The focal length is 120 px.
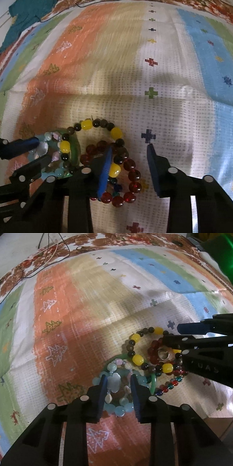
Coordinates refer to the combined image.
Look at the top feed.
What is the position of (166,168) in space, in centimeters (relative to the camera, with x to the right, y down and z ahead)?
(3.5, 3.7, 7.5)

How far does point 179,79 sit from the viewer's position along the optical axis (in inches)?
5.76

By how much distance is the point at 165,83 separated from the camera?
0.14 m

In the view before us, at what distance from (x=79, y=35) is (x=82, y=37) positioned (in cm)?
1.6

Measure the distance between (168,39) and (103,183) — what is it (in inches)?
9.82

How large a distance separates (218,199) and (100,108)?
149 millimetres

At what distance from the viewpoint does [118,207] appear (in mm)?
109

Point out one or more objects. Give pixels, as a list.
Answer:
- yellow-and-dark bracelet [86, 125]
- red bracelet [131, 175]
- teal garment [29, 12]

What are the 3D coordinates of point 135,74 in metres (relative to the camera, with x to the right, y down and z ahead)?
(0.025, -0.058, 0.160)

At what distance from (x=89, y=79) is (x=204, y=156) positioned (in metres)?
0.19

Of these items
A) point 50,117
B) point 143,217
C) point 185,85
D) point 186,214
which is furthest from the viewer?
point 50,117

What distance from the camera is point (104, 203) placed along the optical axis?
11.4cm

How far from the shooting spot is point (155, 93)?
5.67 inches

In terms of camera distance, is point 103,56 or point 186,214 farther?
point 103,56

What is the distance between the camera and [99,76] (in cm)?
17.0

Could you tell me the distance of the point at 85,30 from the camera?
23.4 cm

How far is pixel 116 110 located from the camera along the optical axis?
0.15 metres
